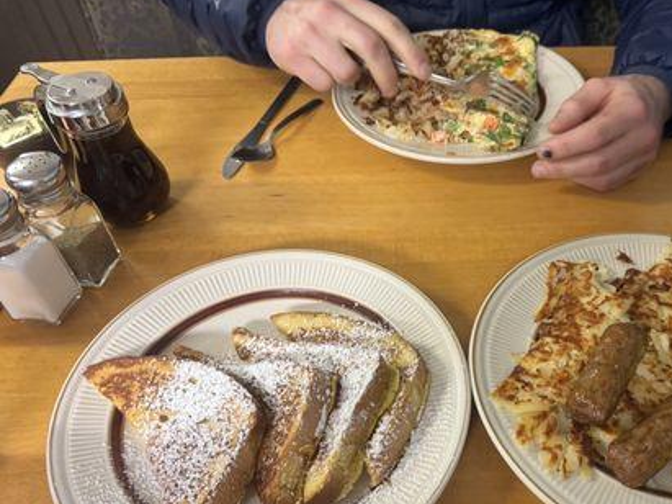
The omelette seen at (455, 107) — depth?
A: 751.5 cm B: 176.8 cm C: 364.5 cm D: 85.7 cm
D
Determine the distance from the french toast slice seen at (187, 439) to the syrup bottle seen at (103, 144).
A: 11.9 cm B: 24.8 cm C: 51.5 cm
B
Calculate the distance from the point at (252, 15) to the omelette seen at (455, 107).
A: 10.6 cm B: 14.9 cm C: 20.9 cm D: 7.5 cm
C
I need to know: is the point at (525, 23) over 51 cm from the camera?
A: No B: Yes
B
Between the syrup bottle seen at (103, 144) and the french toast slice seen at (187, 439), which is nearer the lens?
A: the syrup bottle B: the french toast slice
B
